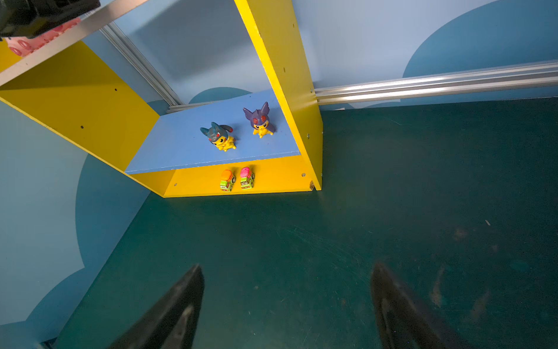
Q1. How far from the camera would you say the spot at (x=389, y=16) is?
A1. 14.9 inches.

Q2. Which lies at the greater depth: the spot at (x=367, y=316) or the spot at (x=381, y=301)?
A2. The spot at (x=367, y=316).

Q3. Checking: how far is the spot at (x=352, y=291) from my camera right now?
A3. 13.7 inches.

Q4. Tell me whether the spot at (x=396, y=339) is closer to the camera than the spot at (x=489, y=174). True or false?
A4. True.

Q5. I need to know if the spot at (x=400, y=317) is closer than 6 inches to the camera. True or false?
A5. True.

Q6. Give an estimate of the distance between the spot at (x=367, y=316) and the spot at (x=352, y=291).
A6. 1.5 inches.

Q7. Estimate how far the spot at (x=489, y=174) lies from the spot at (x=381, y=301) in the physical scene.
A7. 17.3 inches.

